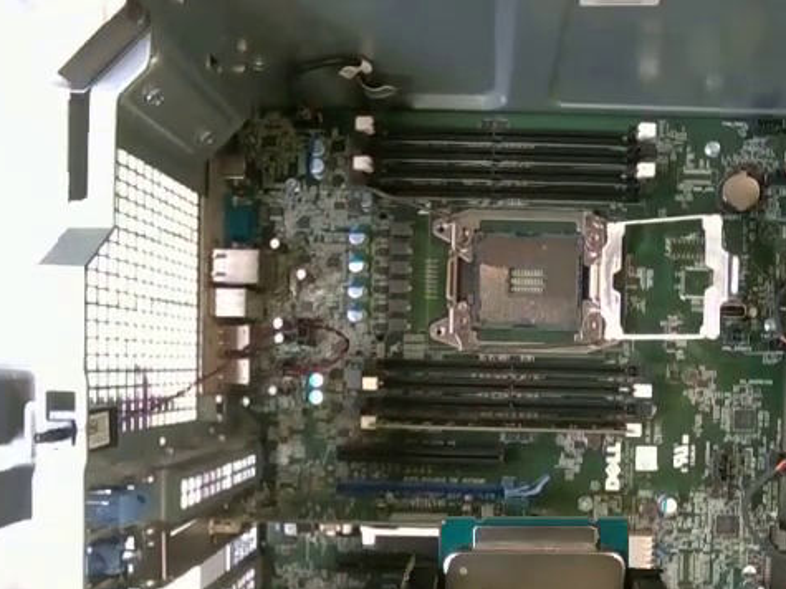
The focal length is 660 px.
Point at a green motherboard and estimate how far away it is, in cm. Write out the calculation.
Position in the image: (520, 308)
Edge pixels: (253, 382), (783, 373)
Span in pixels = √((783 − 253)² + (382 − 373)²) = 530 px
Real span ≈ 29.1 cm
Distance from the camera = focal length × real span / span in pixels = 660 × 29.1 / 530 = 36.2 cm
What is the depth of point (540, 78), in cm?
31.8
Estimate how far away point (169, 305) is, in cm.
29.4
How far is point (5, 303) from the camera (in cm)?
38.2
